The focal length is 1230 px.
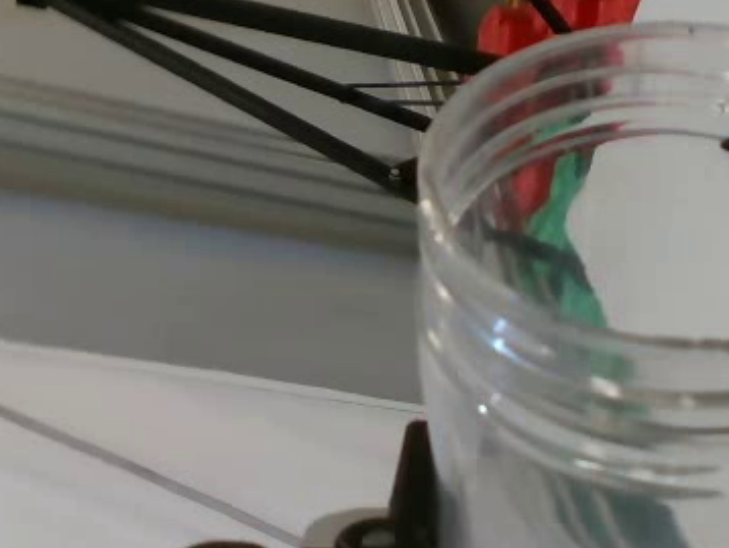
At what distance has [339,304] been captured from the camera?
108.9 centimetres

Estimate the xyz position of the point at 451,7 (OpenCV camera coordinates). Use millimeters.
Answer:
(117, -362, 1662)

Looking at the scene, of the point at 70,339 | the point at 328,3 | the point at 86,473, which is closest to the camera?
the point at 86,473

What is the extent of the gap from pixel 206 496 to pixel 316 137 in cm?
26.1

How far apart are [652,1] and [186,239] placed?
48.5 centimetres

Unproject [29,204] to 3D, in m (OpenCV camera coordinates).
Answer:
(-0.286, -0.059, 1.064)

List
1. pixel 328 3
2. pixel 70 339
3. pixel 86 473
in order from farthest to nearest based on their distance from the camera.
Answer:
pixel 328 3
pixel 70 339
pixel 86 473

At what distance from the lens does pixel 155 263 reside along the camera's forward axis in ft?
3.456

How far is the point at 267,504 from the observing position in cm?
85.9

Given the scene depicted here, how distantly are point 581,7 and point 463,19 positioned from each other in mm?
595

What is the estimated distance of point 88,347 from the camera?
3.083 feet

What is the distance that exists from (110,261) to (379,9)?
0.802 m

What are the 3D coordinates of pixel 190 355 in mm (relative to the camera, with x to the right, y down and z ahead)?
(-136, 64, 966)

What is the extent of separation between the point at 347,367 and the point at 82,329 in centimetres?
21.4

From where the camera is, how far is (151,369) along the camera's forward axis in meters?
0.936

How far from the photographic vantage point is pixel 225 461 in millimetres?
881

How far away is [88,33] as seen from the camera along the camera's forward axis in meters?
1.347

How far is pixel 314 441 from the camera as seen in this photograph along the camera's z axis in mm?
928

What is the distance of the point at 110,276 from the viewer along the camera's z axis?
1018 mm

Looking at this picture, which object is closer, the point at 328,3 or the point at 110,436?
the point at 110,436

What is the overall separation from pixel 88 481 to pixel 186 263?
28.4 centimetres

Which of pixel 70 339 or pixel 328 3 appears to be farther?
pixel 328 3
